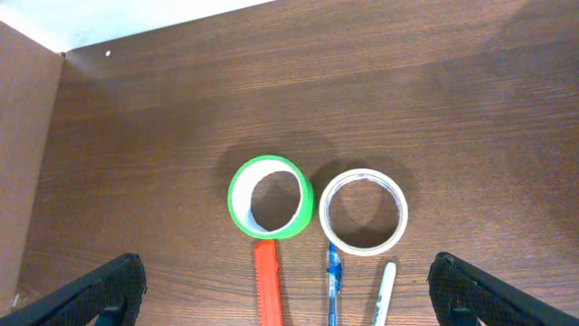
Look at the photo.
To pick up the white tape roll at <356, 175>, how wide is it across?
3.6 inches

